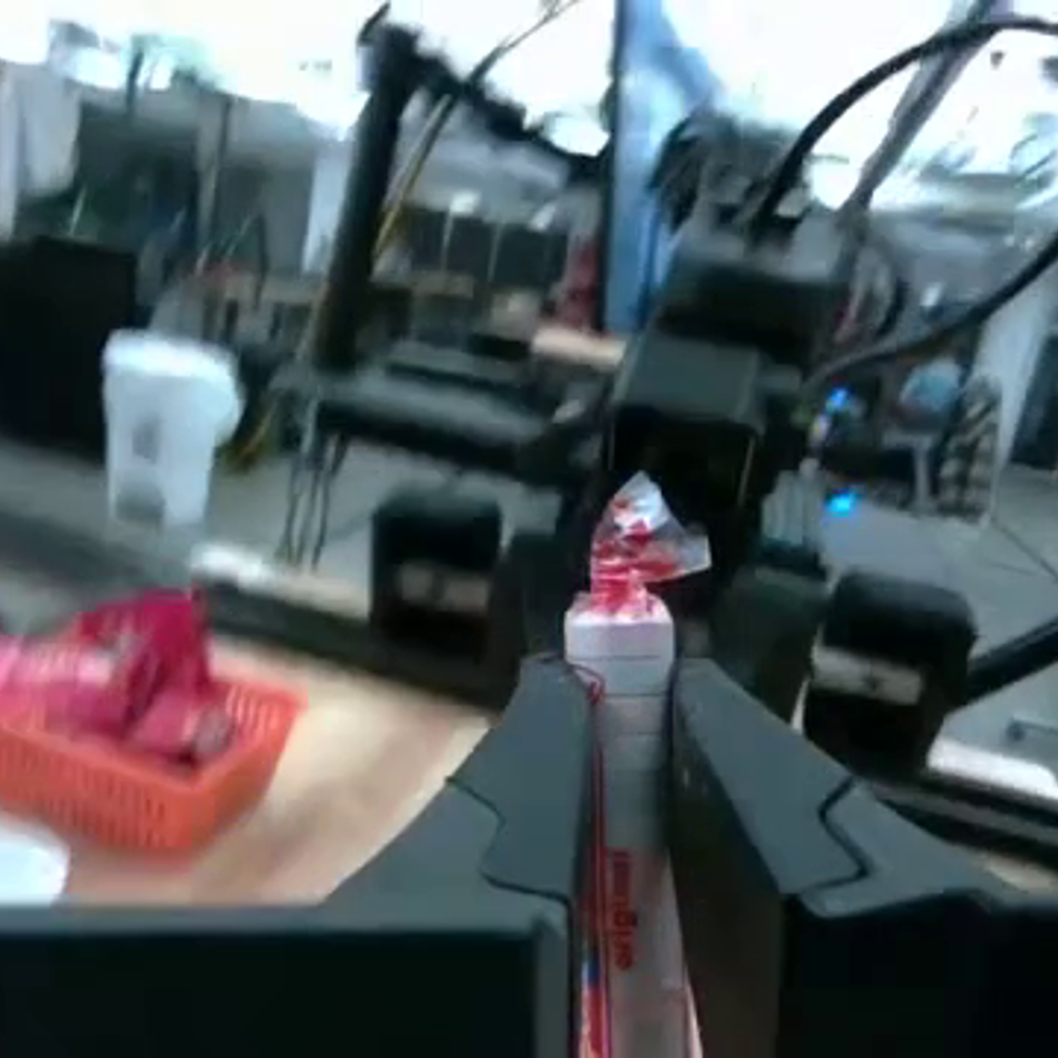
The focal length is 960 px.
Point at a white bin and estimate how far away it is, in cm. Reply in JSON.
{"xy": [171, 383], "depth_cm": 357.1}
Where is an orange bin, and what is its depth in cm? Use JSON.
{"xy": [66, 780], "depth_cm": 44.9}
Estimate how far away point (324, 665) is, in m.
0.70
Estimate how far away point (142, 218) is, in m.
4.53
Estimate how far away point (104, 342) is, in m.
4.03
